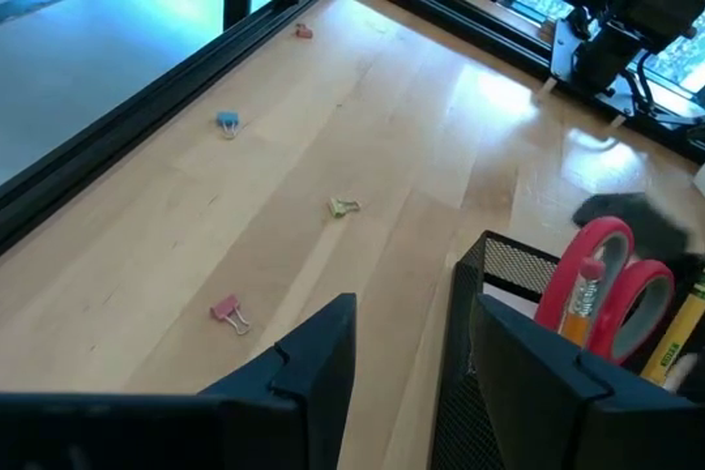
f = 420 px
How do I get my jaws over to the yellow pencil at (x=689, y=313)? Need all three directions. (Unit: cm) right 12.7 cm; down 3.8 cm; forward 6.5 cm
